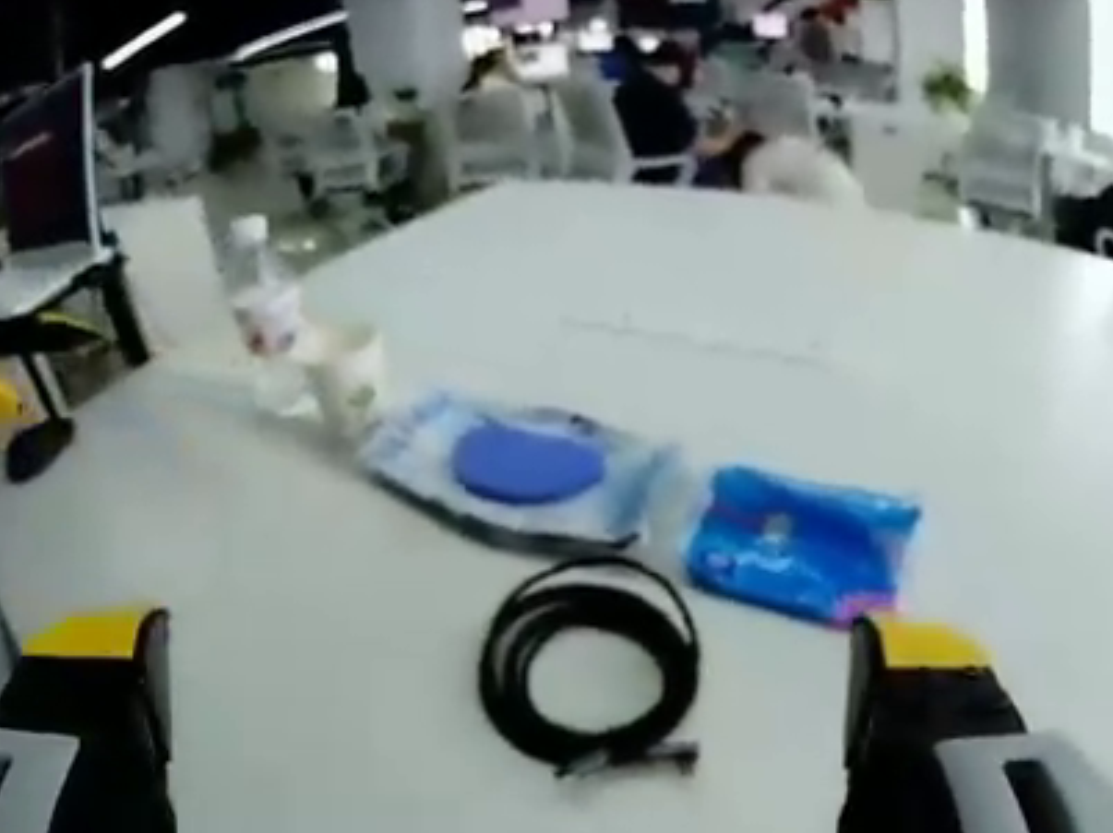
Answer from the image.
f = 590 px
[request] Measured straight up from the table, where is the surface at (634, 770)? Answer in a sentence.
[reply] It's 0.000 meters up.
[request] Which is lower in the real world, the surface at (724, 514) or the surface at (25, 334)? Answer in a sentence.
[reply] The surface at (724, 514) is lower.
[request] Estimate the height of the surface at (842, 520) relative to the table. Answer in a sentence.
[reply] It's 0.028 meters up.
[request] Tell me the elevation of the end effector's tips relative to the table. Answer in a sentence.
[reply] I'd estimate 0.155 meters.
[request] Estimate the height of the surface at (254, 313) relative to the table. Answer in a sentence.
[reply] Its height is 0.103 meters.
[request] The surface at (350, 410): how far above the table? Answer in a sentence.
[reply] It's 0.037 meters up.
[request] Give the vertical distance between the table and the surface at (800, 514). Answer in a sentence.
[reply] Its height is 0.027 meters.
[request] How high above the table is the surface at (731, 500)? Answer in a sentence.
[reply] It's 0.033 meters up.
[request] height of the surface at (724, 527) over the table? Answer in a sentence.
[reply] Its height is 0.018 meters.
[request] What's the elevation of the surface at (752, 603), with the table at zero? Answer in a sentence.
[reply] Its height is 0.000 meters.
